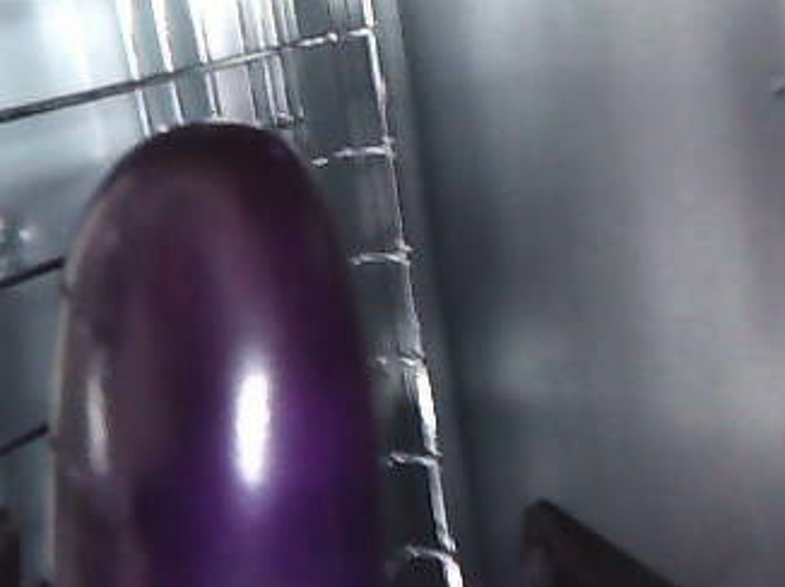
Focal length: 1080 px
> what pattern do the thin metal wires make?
an open grid
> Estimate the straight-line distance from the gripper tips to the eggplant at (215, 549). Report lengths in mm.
Roughly 12mm.
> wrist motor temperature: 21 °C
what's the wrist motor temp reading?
21 °C
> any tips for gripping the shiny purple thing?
Grip it gently but securely, since its smooth surface could slip.
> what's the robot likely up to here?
It looks like it's moving an eggplant into or out of a wire rack or basket.
